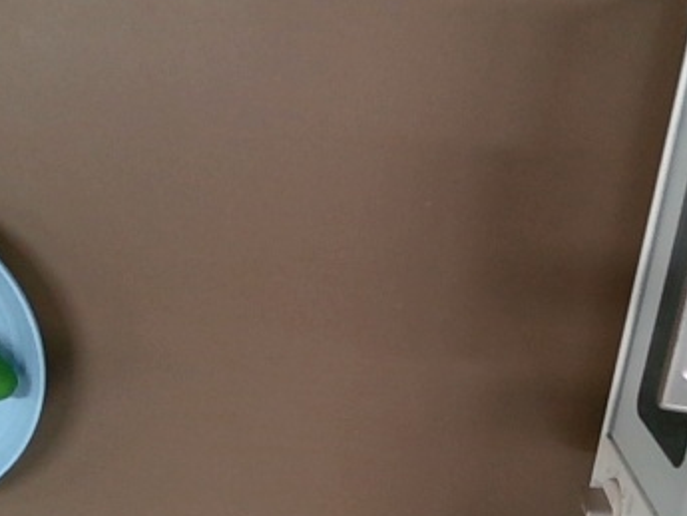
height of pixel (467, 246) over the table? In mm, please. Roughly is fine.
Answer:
Pixel (467, 246) is 0 millimeters above the table.
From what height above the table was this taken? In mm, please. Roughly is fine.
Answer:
The lens's height over the table is 509 millimeters.
